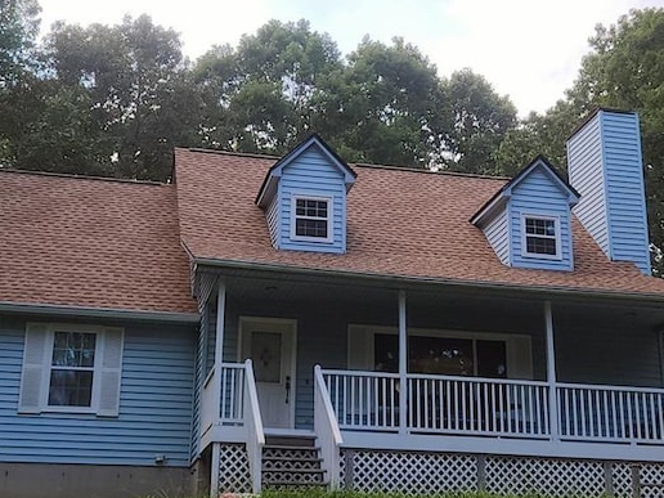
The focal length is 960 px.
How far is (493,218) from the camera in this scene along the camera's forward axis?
1742 centimetres

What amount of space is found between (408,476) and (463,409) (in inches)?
53.3

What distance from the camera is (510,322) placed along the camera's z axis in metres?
16.6

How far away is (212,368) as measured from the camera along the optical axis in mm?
14023

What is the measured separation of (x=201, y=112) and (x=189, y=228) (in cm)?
1586

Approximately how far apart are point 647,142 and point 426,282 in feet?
43.4

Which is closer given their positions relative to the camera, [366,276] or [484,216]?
[366,276]

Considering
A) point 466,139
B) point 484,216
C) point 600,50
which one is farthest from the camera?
point 466,139

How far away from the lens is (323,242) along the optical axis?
1569 centimetres

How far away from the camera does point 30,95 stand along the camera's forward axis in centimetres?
2755

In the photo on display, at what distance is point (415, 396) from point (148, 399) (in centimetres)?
428

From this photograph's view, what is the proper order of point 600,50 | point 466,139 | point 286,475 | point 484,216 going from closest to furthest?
1. point 286,475
2. point 484,216
3. point 600,50
4. point 466,139

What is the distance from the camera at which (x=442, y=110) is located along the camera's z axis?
36.4 m

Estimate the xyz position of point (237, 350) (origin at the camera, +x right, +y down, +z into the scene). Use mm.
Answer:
(-1522, 1635, 15382)

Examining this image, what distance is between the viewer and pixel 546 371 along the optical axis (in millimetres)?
16306

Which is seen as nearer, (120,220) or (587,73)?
(120,220)

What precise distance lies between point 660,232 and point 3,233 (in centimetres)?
1674

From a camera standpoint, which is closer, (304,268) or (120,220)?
(304,268)

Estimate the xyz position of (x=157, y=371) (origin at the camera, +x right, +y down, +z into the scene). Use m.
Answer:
(-2.79, 1.95, 15.28)

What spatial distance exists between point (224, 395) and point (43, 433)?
3201 millimetres

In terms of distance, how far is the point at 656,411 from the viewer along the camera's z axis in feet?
51.9

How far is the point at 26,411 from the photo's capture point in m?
14.6

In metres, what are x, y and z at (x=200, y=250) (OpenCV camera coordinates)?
(-1.92, 0.02, 13.90)
